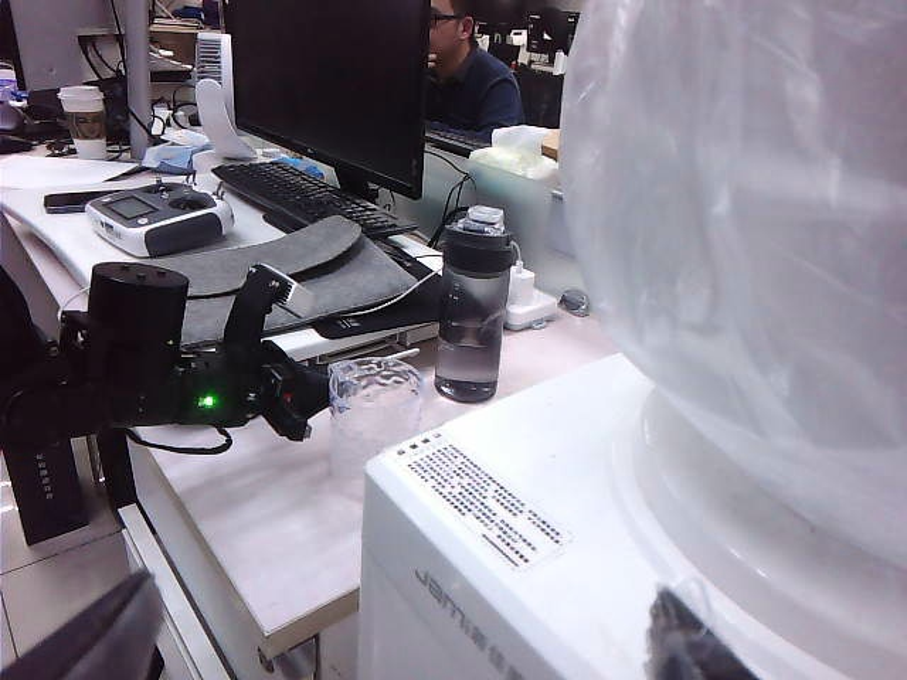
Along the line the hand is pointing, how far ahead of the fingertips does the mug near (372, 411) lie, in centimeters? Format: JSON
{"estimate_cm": 33.8}

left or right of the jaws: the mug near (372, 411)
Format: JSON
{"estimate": "left"}

